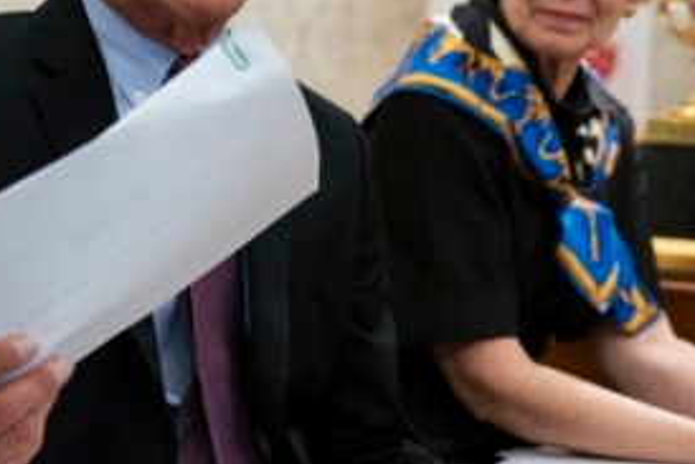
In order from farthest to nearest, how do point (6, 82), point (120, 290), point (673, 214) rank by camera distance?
point (673, 214) > point (6, 82) > point (120, 290)

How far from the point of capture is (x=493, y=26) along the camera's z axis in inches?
109

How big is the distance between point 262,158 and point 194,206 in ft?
0.21

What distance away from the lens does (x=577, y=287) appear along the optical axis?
2717 mm

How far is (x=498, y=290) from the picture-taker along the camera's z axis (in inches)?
102

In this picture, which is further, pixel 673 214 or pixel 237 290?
pixel 673 214

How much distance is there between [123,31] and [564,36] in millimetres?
1058

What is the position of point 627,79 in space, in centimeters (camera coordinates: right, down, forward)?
(60, -33, 452)

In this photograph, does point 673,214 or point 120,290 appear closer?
point 120,290

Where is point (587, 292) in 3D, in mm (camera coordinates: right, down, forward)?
(308, 78, 2713)

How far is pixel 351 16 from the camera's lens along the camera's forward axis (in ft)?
15.7

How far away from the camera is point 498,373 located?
258 cm

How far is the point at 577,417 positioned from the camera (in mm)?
2593

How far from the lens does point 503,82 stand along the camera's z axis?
268cm

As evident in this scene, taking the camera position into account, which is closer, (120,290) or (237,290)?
(120,290)

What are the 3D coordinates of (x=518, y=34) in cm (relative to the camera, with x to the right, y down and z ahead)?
(23, -26, 278)

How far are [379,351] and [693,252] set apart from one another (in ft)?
4.75

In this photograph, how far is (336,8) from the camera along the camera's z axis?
15.6 ft

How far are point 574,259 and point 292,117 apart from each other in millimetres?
1295

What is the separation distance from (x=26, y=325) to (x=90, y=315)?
0.04 metres

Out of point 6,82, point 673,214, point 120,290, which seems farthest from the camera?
point 673,214

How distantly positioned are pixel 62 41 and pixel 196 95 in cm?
42

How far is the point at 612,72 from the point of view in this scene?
451 centimetres
